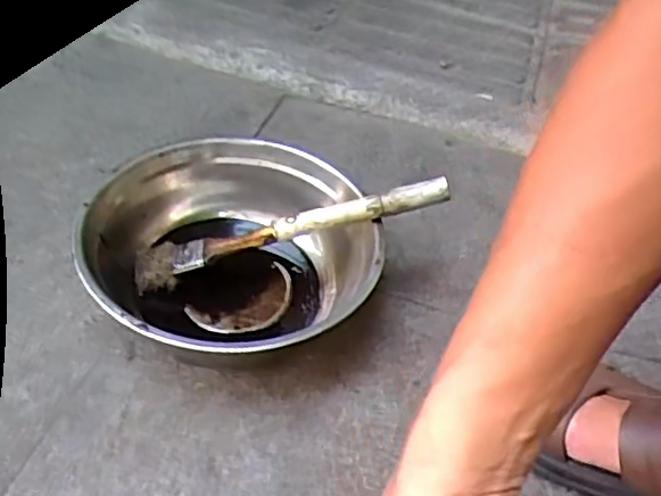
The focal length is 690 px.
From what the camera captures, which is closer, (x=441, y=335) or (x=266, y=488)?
(x=266, y=488)

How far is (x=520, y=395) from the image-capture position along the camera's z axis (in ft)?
0.94

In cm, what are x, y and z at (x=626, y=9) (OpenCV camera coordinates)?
(12.2, -9.9, 28.6)

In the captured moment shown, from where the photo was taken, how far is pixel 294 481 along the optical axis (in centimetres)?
50.7

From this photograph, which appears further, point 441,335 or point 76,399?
point 441,335

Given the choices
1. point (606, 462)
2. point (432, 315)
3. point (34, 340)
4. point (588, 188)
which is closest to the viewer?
point (588, 188)

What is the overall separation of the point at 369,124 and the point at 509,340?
22.52 inches

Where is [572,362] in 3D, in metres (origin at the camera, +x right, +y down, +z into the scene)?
(0.102, 0.048, 0.290)

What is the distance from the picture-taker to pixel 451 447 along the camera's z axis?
0.28 meters

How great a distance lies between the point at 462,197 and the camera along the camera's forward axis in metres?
0.76

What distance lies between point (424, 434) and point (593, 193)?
0.392 ft

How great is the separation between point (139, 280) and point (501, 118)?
1.586 ft

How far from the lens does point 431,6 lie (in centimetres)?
104.5

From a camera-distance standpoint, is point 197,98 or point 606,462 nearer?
point 606,462

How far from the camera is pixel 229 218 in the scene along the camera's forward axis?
2.227ft

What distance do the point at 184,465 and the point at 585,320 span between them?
332 millimetres

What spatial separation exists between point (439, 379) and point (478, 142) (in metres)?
0.58

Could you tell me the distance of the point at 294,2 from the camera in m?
1.02

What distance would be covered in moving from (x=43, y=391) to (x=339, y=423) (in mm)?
232

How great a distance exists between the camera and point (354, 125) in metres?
0.82

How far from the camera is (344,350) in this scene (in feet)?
1.97

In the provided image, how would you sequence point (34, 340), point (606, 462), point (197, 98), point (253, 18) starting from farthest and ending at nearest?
1. point (253, 18)
2. point (197, 98)
3. point (34, 340)
4. point (606, 462)

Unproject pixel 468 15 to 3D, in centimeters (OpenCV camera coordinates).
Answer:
(21.0, -35.5, 105.5)
